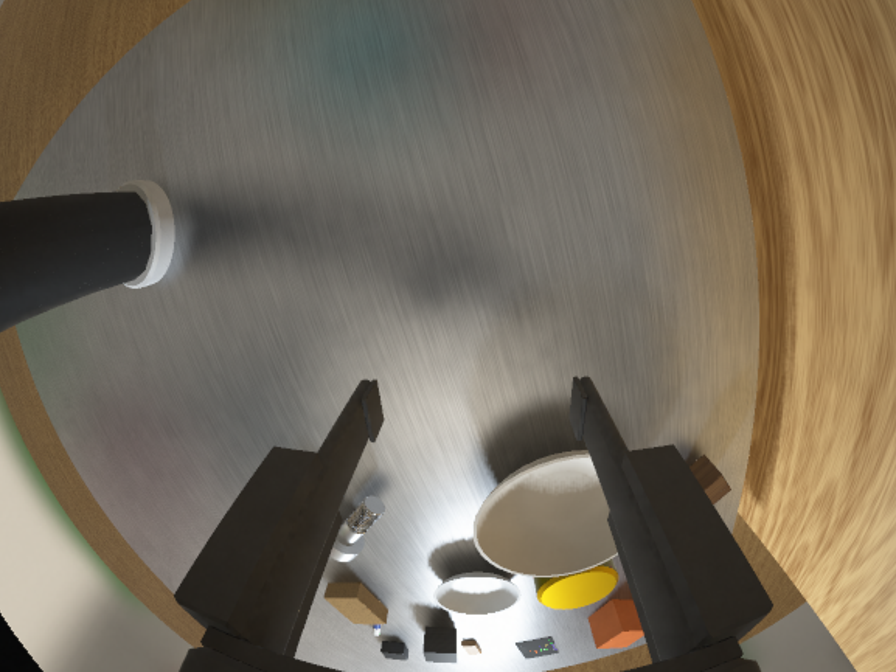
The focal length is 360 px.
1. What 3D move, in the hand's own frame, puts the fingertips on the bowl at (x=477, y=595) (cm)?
left by 0.7 / down by 30.9 / forward by 6.4
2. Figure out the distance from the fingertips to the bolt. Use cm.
19.8
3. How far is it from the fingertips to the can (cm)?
27.5
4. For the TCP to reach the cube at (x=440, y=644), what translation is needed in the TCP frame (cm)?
left by 5.7 / down by 41.0 / forward by 3.2
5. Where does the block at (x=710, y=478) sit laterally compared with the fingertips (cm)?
right by 20.0
